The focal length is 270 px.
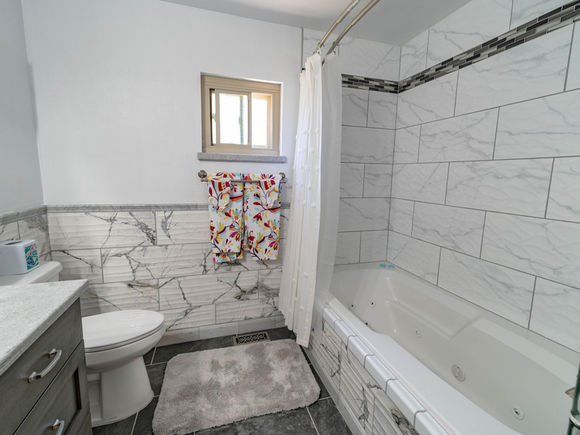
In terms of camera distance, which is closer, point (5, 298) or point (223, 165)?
point (5, 298)

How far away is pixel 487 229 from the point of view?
1447 mm

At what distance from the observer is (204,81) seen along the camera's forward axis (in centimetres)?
177

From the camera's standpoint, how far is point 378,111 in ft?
6.67

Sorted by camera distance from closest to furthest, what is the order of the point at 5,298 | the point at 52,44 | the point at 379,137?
the point at 5,298 < the point at 52,44 < the point at 379,137

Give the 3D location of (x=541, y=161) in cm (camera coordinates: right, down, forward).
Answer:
(114, -26, 121)

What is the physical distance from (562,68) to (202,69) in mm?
1837

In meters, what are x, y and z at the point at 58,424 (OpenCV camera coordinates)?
(-0.65, 0.58, 0.76)

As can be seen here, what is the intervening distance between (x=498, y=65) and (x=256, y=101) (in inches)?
56.0

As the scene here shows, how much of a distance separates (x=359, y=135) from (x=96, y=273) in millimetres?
2021

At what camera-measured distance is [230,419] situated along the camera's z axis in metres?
1.32

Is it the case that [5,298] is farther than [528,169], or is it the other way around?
[528,169]

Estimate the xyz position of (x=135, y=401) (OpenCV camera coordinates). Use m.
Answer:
(-0.79, 0.94, 1.37)

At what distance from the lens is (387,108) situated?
6.75ft

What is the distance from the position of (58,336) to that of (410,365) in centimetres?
115

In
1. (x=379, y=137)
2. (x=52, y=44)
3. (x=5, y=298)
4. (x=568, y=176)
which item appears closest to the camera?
(x=5, y=298)

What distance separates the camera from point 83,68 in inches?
60.6

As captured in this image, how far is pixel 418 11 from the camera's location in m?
1.62

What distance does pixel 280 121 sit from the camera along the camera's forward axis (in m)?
1.93

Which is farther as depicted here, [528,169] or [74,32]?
[74,32]

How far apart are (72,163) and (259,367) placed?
166 centimetres

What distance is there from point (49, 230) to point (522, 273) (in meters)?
2.59

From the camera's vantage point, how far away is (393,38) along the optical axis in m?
1.94
